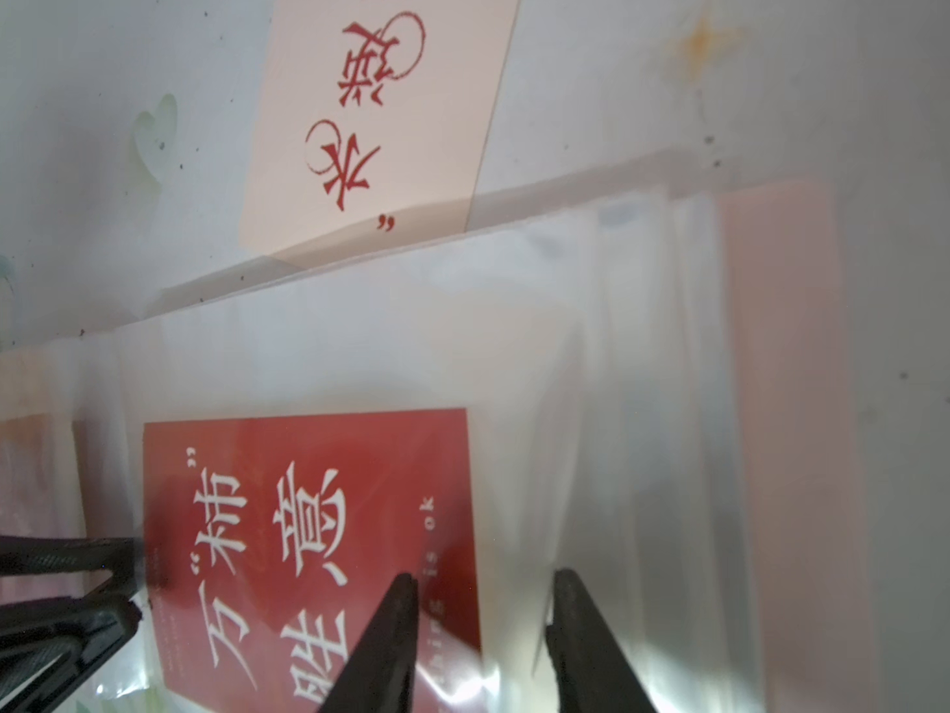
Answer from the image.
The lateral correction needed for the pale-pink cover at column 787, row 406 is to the right.
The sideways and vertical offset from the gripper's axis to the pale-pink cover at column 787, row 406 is 6.1cm to the right and 3.8cm up.
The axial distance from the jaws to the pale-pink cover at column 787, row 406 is 1.1cm.
